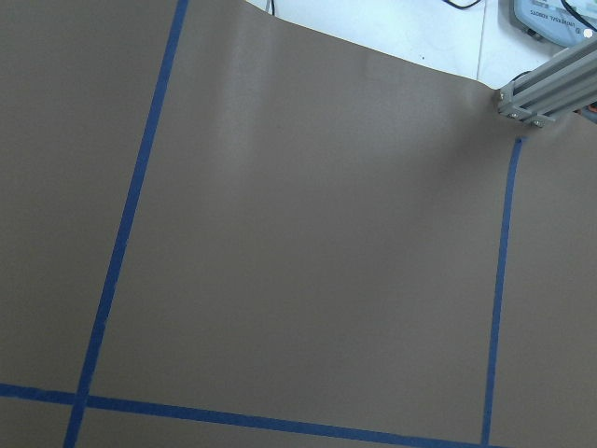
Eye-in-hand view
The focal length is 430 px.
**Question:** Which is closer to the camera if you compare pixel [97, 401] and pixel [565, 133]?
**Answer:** pixel [97, 401]

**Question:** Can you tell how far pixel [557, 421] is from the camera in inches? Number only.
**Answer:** 18.9

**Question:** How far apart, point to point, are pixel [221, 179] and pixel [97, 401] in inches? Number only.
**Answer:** 8.8

